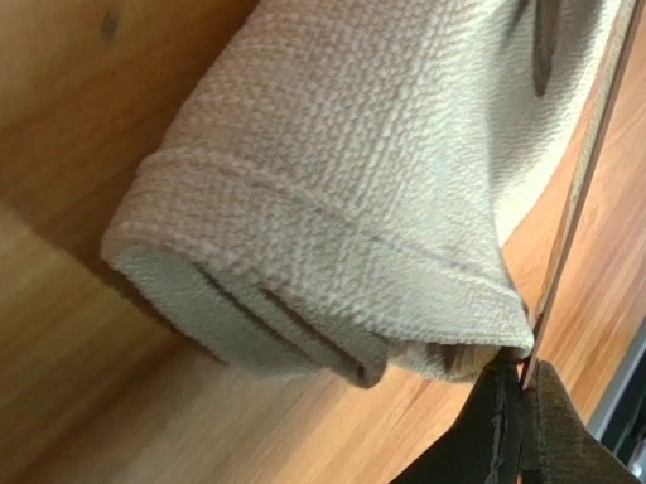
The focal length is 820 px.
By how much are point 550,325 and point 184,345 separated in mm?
185

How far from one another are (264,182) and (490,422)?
44mm

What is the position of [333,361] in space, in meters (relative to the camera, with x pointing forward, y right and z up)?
(0.111, 0.002, -0.016)

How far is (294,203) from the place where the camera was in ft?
0.294

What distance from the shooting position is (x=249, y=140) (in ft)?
0.295

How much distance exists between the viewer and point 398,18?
0.093 metres

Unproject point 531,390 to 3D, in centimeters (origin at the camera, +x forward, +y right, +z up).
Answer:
(12.0, 3.1, -2.2)

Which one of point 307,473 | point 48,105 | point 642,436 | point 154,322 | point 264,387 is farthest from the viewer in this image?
point 642,436

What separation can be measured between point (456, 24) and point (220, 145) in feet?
0.098

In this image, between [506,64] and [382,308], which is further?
[506,64]

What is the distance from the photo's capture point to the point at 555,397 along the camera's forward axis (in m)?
0.117

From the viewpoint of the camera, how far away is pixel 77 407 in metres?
0.100

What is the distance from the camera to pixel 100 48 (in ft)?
0.281

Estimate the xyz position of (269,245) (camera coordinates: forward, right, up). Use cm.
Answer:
(8.9, -0.5, 0.0)

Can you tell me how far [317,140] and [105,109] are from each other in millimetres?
21

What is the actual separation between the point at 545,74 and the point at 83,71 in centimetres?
7.1

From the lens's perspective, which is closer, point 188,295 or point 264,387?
point 188,295

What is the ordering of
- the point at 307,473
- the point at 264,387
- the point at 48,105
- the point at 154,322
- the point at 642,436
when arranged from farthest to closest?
the point at 642,436, the point at 307,473, the point at 264,387, the point at 154,322, the point at 48,105

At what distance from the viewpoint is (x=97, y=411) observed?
0.336 feet

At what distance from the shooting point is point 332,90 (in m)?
0.091

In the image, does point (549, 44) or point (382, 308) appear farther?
point (549, 44)

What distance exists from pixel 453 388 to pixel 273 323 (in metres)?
0.116

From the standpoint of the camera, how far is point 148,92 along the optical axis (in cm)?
9.2
